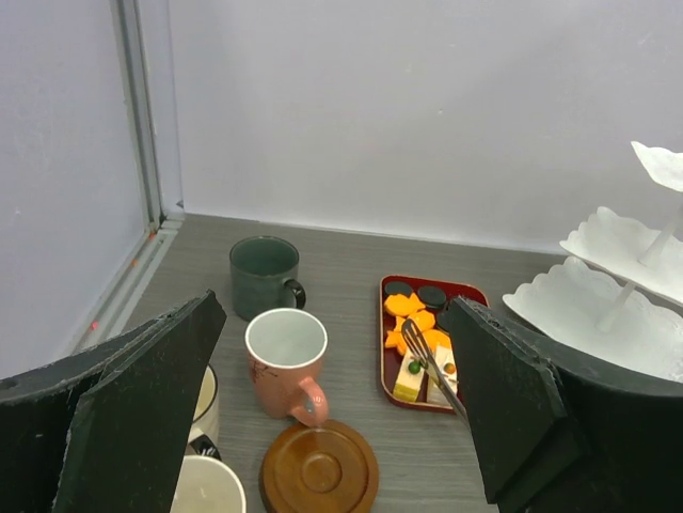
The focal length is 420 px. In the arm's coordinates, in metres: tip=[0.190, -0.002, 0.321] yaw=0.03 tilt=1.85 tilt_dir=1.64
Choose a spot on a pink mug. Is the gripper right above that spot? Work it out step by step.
Pink mug: pixel (285, 339)
Going straight down, the gripper lands: below the picture
Gap right in the picture: about -0.027 m
Gap up in the picture: about 0.221 m
Picture right, in the arm's axes = (cos(yaw), sin(yaw)) = (cos(0.03), sin(0.03)) = (1.000, 0.030)
Picture up, in the arm's axes = (-sin(yaw), cos(yaw)) = (-0.030, 1.000)
Move = gap right * picture right + gap up * picture up = -0.027 * (1.000, 0.030) + 0.221 * (-0.030, 1.000) = (-0.034, 0.220) m
New position = tip + move = (0.190, -0.002) + (-0.034, 0.220) = (0.156, 0.218) m
Distance to move = sqrt((-0.034)^2 + 0.220^2) = 0.223 m
Lined up (within 0.02 m)? 0.223 >= 0.02, so no
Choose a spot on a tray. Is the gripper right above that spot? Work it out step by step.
Tray: pixel (390, 358)
Going straight down, the gripper lands: below the picture
Gap right in the picture: about 0.106 m
Gap up in the picture: about 0.263 m
Picture right, in the arm's axes = (cos(yaw), sin(yaw)) = (cos(0.03), sin(0.03)) = (1.000, 0.030)
Picture up, in the arm's axes = (-sin(yaw), cos(yaw)) = (-0.030, 1.000)
Move = gap right * picture right + gap up * picture up = 0.106 * (1.000, 0.030) + 0.263 * (-0.030, 1.000) = (0.098, 0.266) m
New position = tip + move = (0.190, -0.002) + (0.098, 0.266) = (0.288, 0.264) m
Distance to move = sqrt(0.098^2 + 0.266^2) = 0.283 m
Lined up (within 0.02 m)? 0.283 >= 0.02, so no
